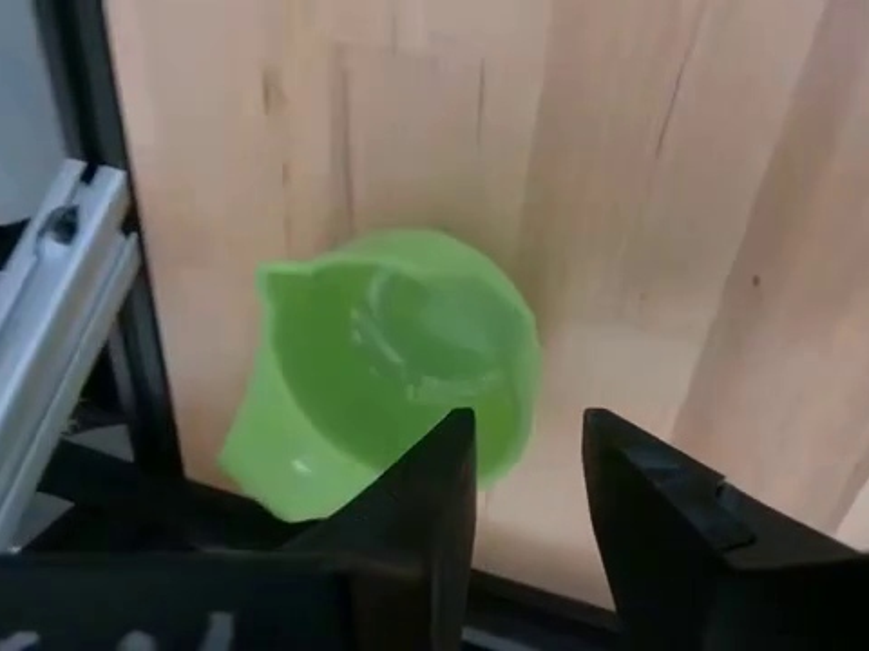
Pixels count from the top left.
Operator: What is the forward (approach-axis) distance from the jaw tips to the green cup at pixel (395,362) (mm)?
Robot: 36
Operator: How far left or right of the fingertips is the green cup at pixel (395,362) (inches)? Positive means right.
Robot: -1.2
